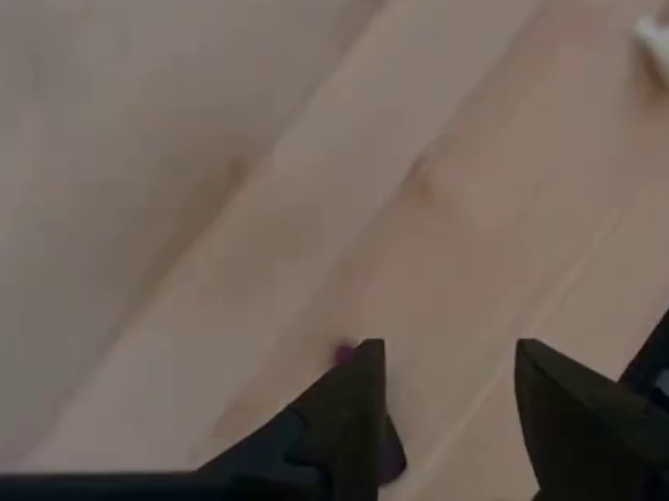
Estimate the distance that separates the surface at column 436, row 399 and the surface at column 327, row 294. (Unit: cm) A rough figure will do.
=> 7 cm
Quick one: depth of the surface at column 135, row 114, in cm? A rough figure will do.
=> 18 cm
Is the surface at column 235, row 286 at less than 13 cm from the camera?
=> no
depth from camera for the surface at column 436, row 399
(Unit: cm) A rough figure will do.
=> 22 cm
Need depth of the surface at column 74, row 315 from the camera. (Unit: cm) A rough figure will do.
=> 19 cm
